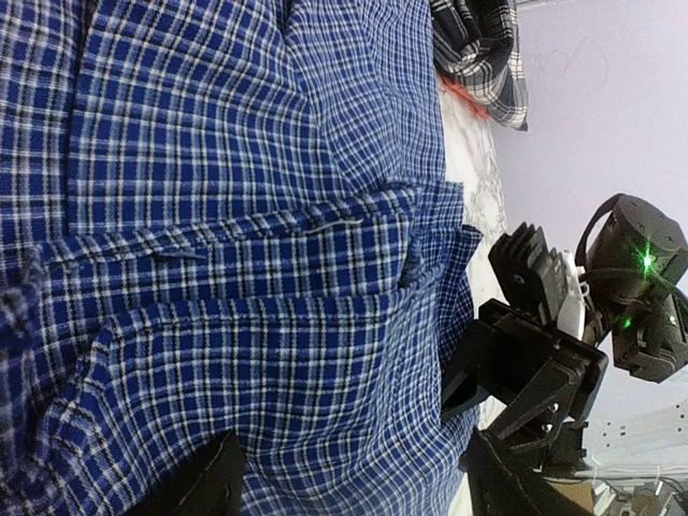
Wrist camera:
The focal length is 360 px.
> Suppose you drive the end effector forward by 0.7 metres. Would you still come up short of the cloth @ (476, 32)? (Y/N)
N
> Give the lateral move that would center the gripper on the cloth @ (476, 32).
115 millimetres right
